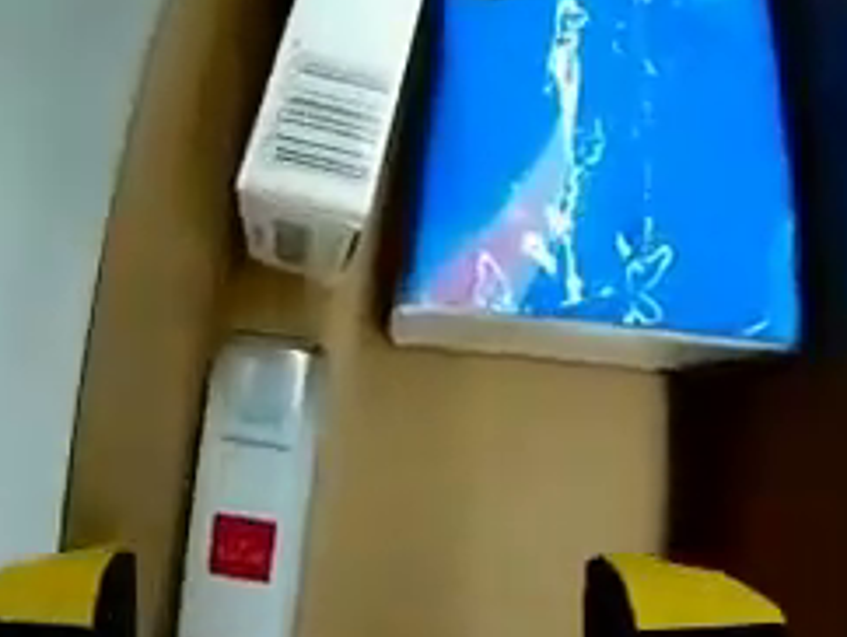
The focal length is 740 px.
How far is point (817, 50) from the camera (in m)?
0.154
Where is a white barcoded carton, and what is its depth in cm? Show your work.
Location: (327, 113)
Edges: (290, 28), (407, 63)
Size in the image = sqrt((407 - 290)^2 + (63 - 28)^2) = 122 px
True size ≈ 2.8 cm
Distance from the camera = focal length * true size / size in the image = 740 * 2.8 / 122 = 17.0 cm
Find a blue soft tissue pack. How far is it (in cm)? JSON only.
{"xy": [607, 218], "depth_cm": 15.6}
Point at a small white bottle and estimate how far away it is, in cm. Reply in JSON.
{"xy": [264, 390], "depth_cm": 17.3}
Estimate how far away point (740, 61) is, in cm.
16.6
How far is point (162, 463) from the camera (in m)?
0.151
